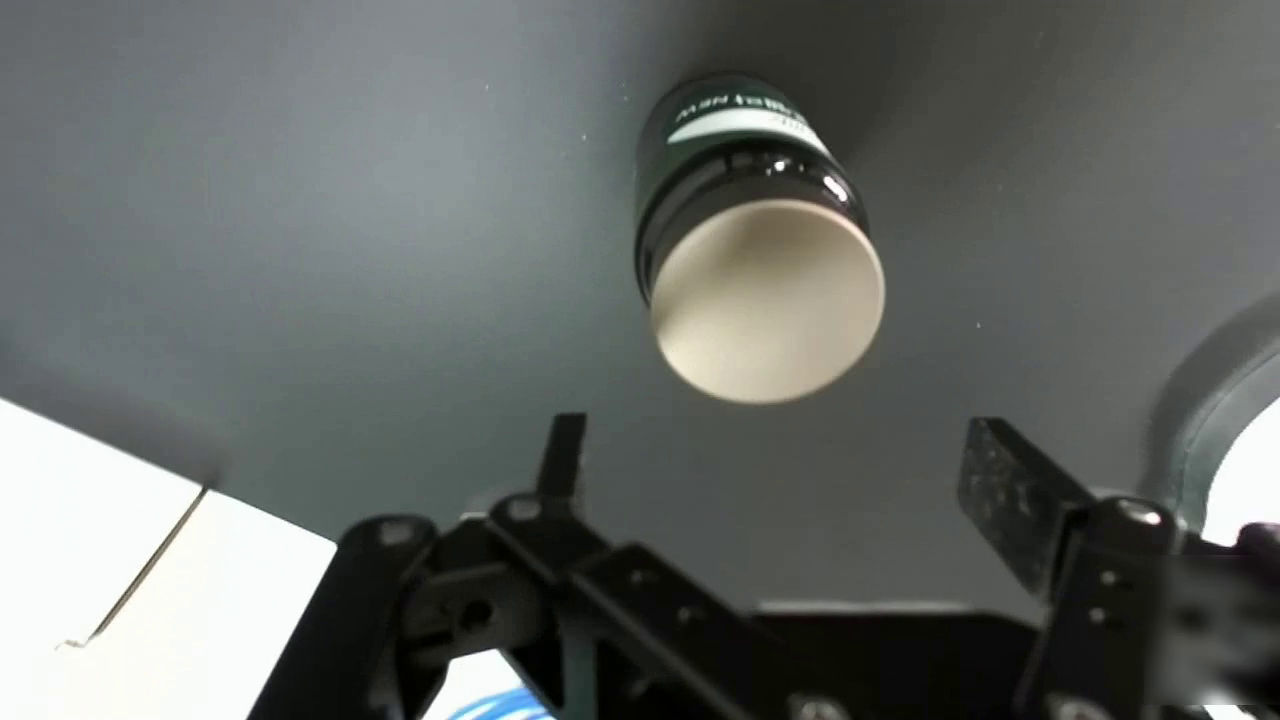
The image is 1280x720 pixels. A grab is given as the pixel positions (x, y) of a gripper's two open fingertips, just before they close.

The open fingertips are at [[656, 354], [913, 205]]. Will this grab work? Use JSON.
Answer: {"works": true}

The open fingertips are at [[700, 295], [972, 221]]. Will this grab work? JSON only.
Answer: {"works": false, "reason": "finger_hits_object"}

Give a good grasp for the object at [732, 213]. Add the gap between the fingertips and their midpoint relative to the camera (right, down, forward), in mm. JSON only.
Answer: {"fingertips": [[601, 296], [904, 193]], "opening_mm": 84, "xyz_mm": [28, -31, 196]}

